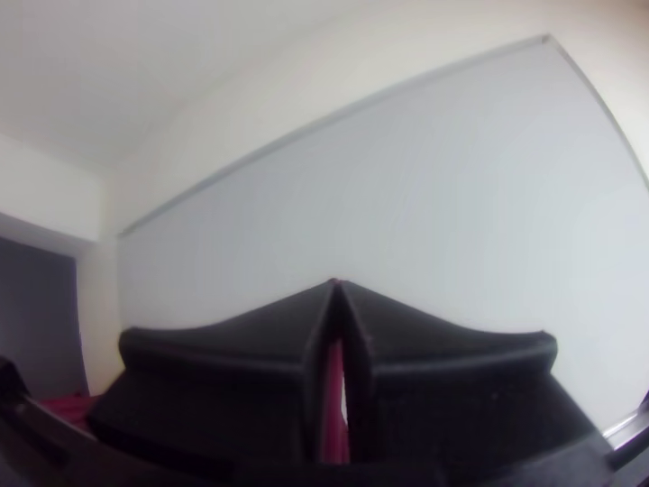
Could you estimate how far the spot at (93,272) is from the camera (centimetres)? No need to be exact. 112 centimetres
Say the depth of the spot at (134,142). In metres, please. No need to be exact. 1.05 metres
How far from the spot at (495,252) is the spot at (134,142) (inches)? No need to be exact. 52 inches
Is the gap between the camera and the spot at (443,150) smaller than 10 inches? nope
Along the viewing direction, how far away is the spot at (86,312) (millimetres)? 1101 millimetres
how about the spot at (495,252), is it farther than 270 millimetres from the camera yep
